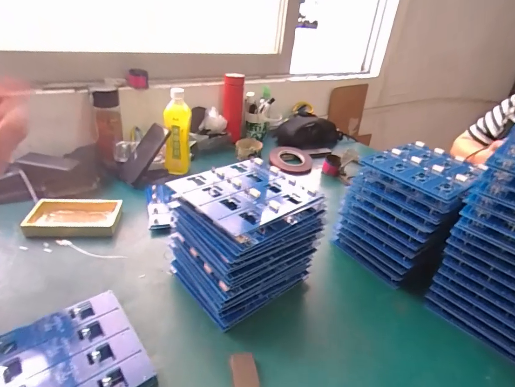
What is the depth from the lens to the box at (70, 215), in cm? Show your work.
Edge pixels: (24, 218), (120, 218)
Physical size across the view ≈ 19.8 cm
Size in pixels = 120 - 24 = 96 px
Focal length ≈ 320 px
Depth = focal length * physical size / size in pixels = 320 * 19.8 / 96 = 66.0 cm
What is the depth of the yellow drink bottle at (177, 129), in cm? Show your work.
Edge pixels: (176, 87), (176, 175)
Physical size across the view ≈ 23.6 cm
Size in pixels = 175 - 87 = 88 px
Depth = focal length * physical size / size in pixels = 320 * 23.6 / 88 = 85.8 cm
